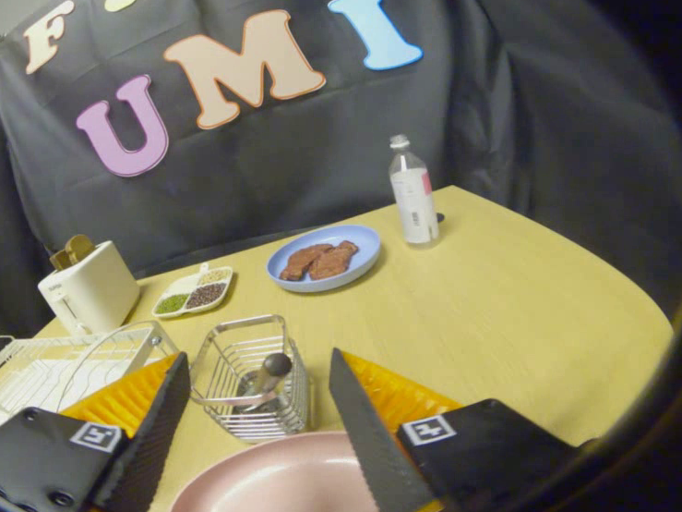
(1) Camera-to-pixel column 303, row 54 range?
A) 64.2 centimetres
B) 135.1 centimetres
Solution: A)
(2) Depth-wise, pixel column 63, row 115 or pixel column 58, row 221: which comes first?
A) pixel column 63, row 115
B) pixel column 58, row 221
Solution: A)
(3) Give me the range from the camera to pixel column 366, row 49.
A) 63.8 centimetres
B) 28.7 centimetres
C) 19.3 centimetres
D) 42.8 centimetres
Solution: A)
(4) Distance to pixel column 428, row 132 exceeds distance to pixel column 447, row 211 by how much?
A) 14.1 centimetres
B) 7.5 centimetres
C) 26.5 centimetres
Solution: A)
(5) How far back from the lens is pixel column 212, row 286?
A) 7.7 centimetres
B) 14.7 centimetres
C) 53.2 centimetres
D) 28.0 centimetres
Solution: C)
